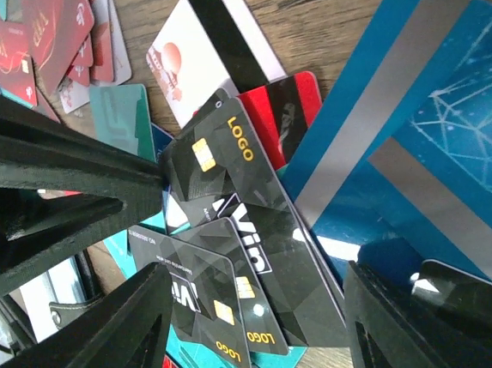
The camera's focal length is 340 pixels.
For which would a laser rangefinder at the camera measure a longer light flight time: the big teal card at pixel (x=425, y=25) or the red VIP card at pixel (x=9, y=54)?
The red VIP card.
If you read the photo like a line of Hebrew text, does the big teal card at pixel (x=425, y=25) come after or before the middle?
Before.
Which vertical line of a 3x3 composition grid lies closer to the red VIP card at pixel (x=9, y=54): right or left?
Left.
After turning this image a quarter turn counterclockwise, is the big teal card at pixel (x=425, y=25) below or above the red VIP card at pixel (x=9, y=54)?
Above.
